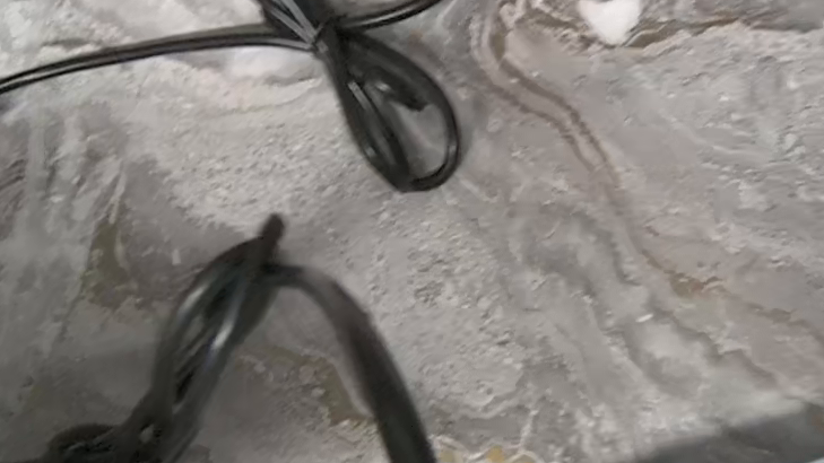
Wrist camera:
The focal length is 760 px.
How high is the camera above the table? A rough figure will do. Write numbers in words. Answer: twenty-four centimetres
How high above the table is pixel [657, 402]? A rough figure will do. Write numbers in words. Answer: zero centimetres
